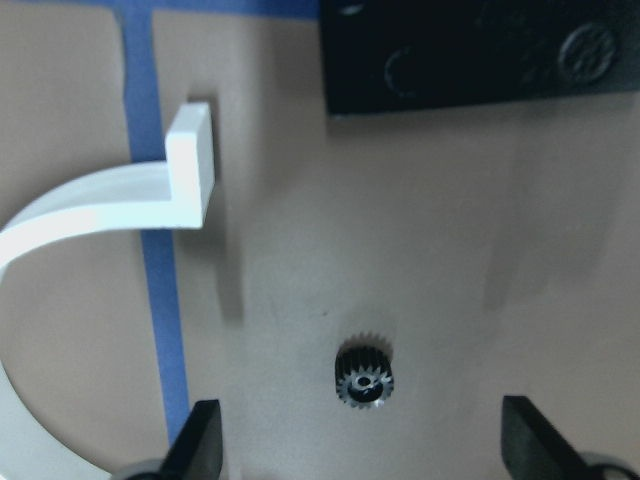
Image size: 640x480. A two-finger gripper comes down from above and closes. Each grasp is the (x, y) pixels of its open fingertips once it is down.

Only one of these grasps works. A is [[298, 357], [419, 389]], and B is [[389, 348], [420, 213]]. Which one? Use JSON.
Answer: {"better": "A", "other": "misses"}

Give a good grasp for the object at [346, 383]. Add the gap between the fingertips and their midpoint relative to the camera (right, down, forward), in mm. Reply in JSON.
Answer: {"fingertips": [[305, 378], [418, 364]], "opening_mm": 44, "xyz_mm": [15, 50, 178]}

